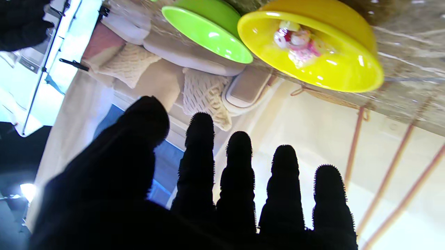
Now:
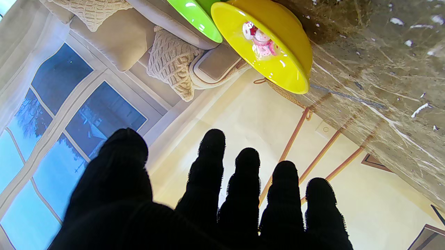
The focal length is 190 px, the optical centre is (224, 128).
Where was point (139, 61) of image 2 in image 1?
[175, 103]
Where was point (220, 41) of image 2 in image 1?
[250, 60]
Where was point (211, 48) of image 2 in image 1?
[239, 72]
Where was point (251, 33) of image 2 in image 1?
[286, 40]
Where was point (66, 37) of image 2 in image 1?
[113, 98]
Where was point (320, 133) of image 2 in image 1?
[387, 133]
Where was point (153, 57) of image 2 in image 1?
[187, 96]
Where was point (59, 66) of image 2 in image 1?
[110, 124]
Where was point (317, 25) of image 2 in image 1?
[374, 1]
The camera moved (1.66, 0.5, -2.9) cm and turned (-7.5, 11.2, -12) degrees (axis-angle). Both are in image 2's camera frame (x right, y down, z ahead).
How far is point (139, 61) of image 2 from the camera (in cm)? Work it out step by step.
In image 1: (175, 103)
Lens distortion: small
With the camera's turn undone = (175, 103) rotated by (7.5, -11.2, 12) degrees = (141, 59)
Disparity in x = 141 - 139 = 2 px, too small to triangulate
Estimated depth ≈ 62.9 cm
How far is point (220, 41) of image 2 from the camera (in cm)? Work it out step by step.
In image 1: (250, 60)
Lens distortion: small
With the camera's turn undone = (250, 60) rotated by (7.5, -11.2, 12) degrees = (230, 35)
Disparity in x = 230 - 220 = 10 px
Pixels from centre = 230 - 224 = 6 px
Depth = (focal length · move right - pixels from centre · move ahead) / disparity = (190 · 1.66 - 6 · (-2.9)) / 10 = (315.4 - (-17.4)) / 10 = 332.8 / 10 = 33.3 cm
